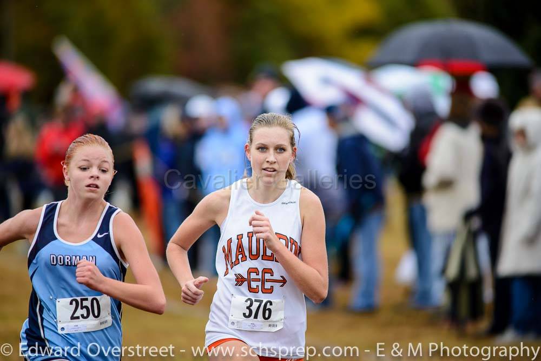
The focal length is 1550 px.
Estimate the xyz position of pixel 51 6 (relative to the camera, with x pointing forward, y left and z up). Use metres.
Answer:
(68.12, 9.63, 7.66)

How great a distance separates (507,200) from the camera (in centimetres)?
1545

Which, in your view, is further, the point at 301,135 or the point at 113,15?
the point at 113,15

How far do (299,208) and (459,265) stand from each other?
26.3ft

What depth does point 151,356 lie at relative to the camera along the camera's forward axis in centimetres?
1359

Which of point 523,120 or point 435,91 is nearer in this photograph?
point 523,120

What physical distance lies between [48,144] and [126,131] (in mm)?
14250

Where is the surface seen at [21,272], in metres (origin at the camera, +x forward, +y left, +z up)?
(21.00, 3.36, -1.25)

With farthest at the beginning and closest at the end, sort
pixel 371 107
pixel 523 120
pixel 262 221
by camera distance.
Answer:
pixel 371 107 → pixel 523 120 → pixel 262 221

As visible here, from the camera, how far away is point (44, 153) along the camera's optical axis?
77.5ft

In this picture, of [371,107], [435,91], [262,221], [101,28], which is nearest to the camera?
[262,221]

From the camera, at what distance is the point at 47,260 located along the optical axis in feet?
24.5

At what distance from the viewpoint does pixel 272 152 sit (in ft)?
25.6

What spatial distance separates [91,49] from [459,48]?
2018 inches

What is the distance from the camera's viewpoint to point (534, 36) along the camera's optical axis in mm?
21297

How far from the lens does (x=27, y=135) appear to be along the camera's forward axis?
27.4 meters

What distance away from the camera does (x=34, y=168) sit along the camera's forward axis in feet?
93.1

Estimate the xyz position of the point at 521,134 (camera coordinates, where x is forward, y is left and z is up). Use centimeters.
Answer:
(1496, -242, 45)

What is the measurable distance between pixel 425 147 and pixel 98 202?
37.1 ft

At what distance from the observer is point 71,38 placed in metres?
66.8

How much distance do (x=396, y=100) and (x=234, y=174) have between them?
230 inches

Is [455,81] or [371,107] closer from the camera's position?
[455,81]

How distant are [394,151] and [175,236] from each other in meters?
16.4
